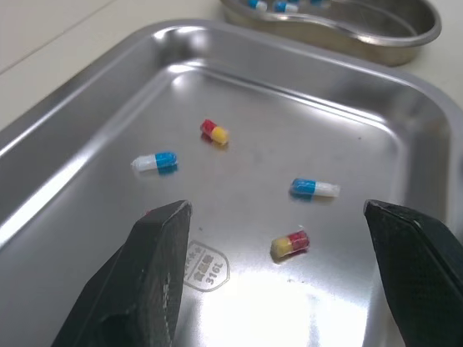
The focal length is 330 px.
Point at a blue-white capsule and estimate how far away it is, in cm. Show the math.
Position in the image: (301, 187)
Opposite edges: (291, 186), (339, 189)
Apparent span = sqrt((339 - 291)**2 + (189 - 186)**2) = 48 px
Physical span ~ 2.4 cm
Distance from the camera = focal length * physical span / apparent span = 330 * 2.4 / 48 = 16.5 cm
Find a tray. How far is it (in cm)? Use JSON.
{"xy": [310, 112], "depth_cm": 20.9}
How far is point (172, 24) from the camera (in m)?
0.224
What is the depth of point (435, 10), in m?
0.255
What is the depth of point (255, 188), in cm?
16.9
